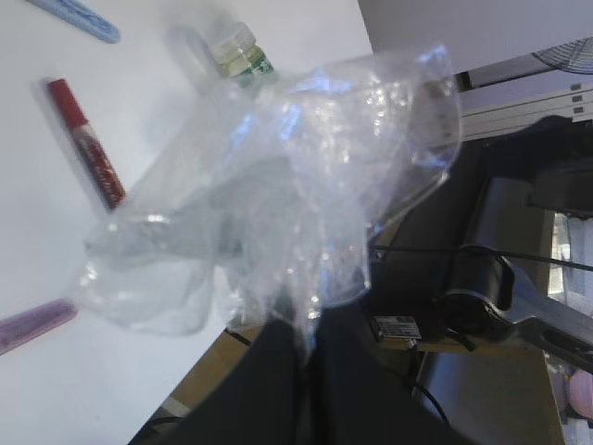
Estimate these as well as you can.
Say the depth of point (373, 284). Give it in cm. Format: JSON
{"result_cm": 55.5}
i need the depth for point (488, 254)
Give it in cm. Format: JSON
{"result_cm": 51.1}
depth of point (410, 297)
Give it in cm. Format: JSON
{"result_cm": 51.8}
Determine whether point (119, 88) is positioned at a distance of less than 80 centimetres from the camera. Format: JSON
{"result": true}
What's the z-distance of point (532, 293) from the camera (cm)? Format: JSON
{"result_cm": 52.9}
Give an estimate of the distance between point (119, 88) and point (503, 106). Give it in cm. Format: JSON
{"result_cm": 252.6}
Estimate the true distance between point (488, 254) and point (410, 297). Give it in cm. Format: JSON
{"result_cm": 9.9}
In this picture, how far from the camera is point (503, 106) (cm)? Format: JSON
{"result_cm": 249.5}
